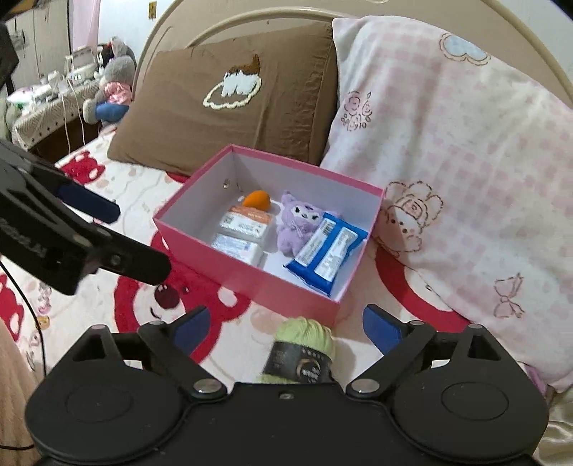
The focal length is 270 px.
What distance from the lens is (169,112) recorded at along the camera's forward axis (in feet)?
1.722

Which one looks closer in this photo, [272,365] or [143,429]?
[143,429]

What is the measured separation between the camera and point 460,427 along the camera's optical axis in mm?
38

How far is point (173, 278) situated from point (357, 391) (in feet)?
1.312

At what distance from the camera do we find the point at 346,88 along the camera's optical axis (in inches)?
15.11

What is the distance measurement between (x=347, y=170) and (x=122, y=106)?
1064 mm

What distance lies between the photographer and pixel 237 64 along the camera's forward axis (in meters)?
0.445

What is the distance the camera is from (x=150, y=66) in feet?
1.987

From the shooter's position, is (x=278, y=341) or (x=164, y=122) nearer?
(x=278, y=341)

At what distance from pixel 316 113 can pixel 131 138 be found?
48.8cm

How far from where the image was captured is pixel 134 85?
2.877ft

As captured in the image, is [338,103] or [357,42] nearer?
[357,42]

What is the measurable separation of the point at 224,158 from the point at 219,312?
0.261 meters

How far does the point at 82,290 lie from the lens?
1.220 ft

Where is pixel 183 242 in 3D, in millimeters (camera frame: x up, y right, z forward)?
(9, -138, 339)

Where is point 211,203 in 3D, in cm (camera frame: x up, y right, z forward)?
(8.0, -13.6, 46.0)

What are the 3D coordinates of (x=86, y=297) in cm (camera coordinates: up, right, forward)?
(-8.4, -35.0, 36.5)

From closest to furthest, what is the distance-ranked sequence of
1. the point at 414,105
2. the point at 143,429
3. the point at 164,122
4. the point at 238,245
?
the point at 143,429 < the point at 414,105 < the point at 238,245 < the point at 164,122

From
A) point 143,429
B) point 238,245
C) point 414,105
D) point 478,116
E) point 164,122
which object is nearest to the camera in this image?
point 143,429

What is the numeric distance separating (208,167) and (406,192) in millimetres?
317

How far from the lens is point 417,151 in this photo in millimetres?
337

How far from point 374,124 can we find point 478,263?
0.253 m

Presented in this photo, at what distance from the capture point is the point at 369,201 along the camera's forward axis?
1.324 ft
